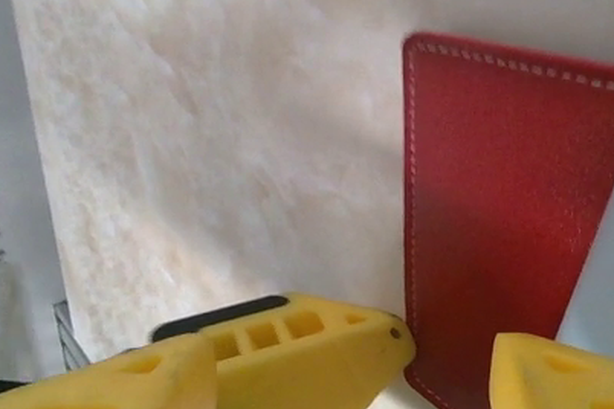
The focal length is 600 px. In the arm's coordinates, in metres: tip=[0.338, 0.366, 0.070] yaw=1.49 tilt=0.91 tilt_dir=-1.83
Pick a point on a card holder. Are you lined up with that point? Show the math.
Card holder: at (518, 206)
Going straight down, the gripper lands at: (555, 255)
Error right in the image ≈ -0.010 m
Error up in the image ≈ 0.007 m
Image right, in the arm's axes = (cos(yaw), sin(yaw)) = (cos(1.49), sin(1.49)) = (0.081, 0.997)
Image up, in the arm's axes = (-sin(yaw), cos(yaw)) = (-0.997, 0.081)
Move = error right · image right + error up · image up = -0.010 · (0.081, 0.997) + 0.007 · (-0.997, 0.081) = (-0.008, -0.009) m
Target = tip + move = (0.338, 0.366) + (-0.008, -0.009) = (0.330, 0.357) m
Length of the move = √((-0.008)² + (-0.009)²) = 0.012 m
Lined up (within 0.02 m)? 0.012 < 0.02, so yes
